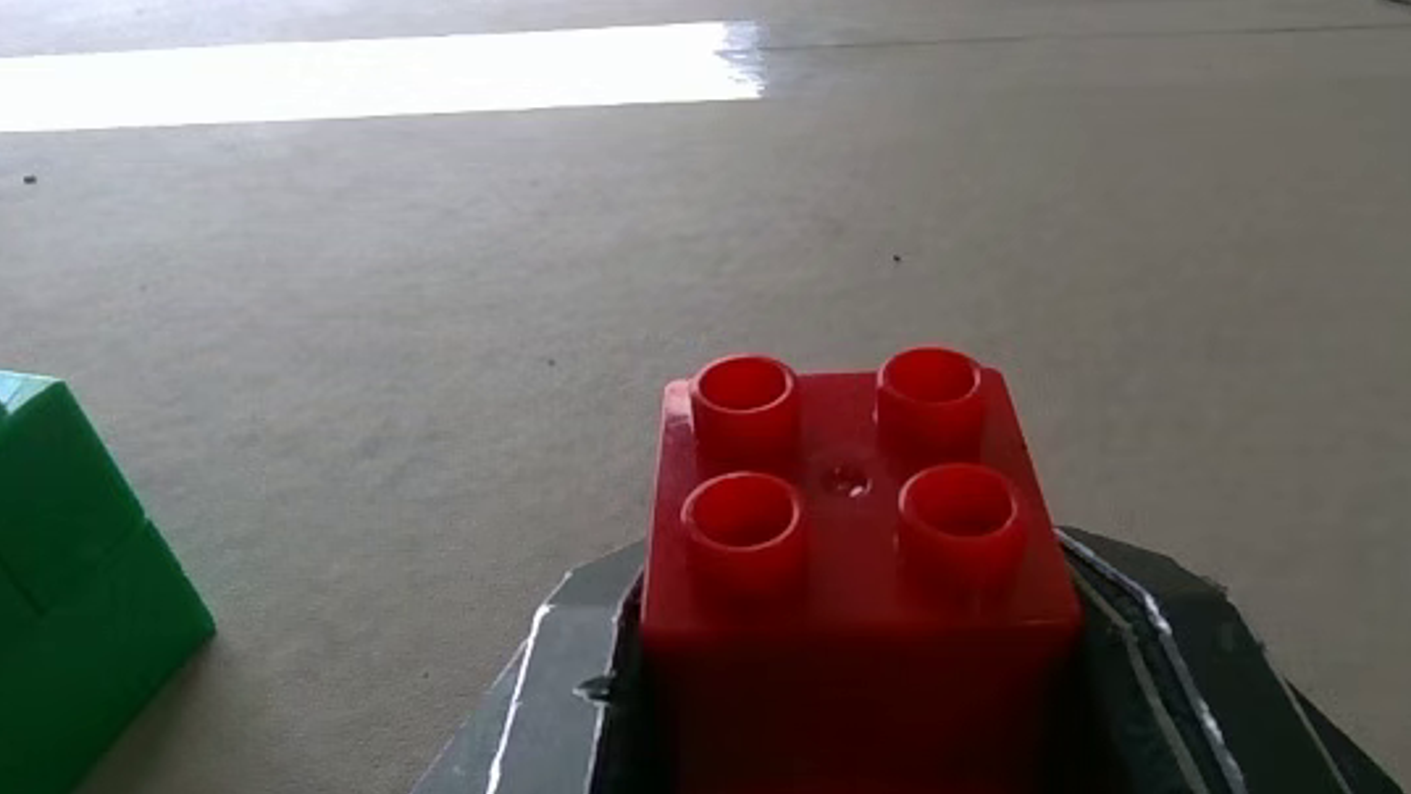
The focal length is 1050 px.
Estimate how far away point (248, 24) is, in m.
0.317
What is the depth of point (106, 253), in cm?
21.0
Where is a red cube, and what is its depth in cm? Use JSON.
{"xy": [860, 608], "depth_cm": 7.1}
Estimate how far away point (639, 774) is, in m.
0.068
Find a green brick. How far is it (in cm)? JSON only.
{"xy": [19, 734], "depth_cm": 10.1}
